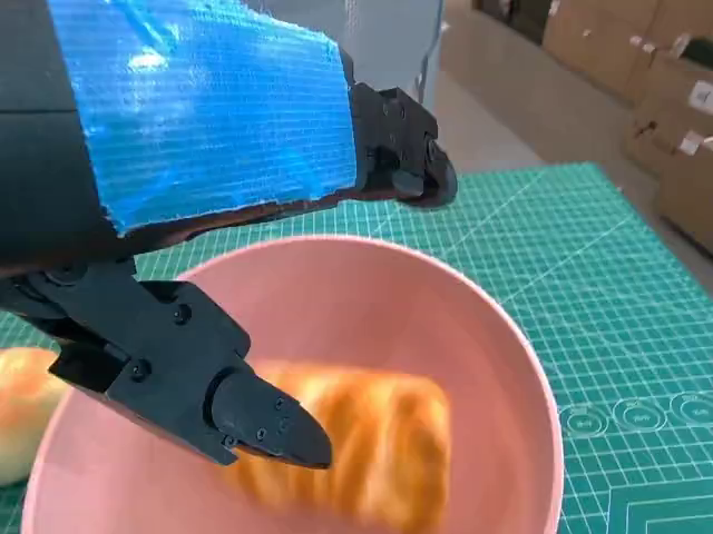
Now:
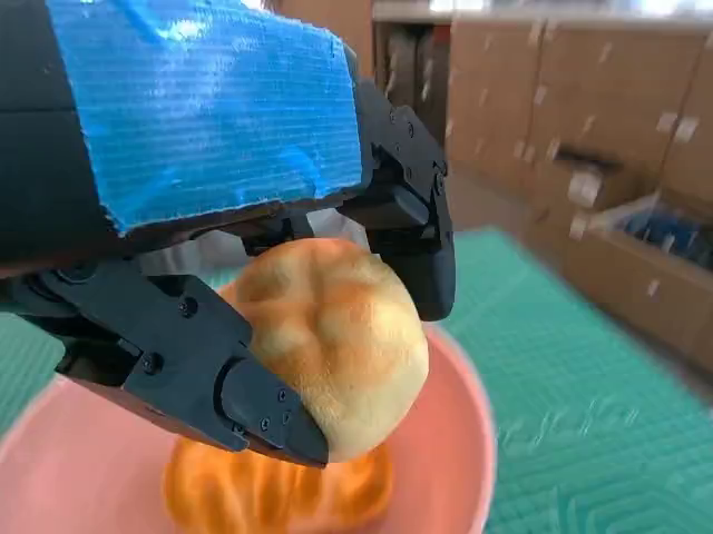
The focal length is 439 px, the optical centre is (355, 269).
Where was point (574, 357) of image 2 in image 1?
[661, 340]
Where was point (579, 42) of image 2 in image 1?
out of view
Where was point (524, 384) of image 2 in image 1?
[597, 364]
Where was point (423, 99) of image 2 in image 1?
out of view
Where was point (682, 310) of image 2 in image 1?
out of view
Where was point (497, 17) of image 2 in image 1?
out of view
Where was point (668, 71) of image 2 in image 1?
out of view
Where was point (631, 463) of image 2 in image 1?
[708, 473]
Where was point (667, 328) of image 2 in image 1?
out of view
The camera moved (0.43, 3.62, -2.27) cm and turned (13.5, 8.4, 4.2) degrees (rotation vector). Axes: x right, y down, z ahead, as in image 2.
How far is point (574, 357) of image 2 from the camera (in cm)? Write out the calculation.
Match in image 1: (661, 340)
Lens distortion: small
Corrected for the turn = (661, 340) rotated by (-13.5, -8.4, -4.2) degrees = (596, 421)
Shift in y = 421 - 357 = 64 px
Pixels from centre = 421 - 269 = 152 px
Depth = (focal length × move down - pixels from centre × move ahead) / shift = (439 × 3.62 - 152 × (-2.27)) / 64 = (1589.18 - (-345.04)) / 64 = 1934.22 / 64 = 30.2 cm
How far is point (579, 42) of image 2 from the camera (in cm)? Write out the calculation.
Match in image 1: out of view, so can't triangulate
Depth by eye ≈ 144.5 cm
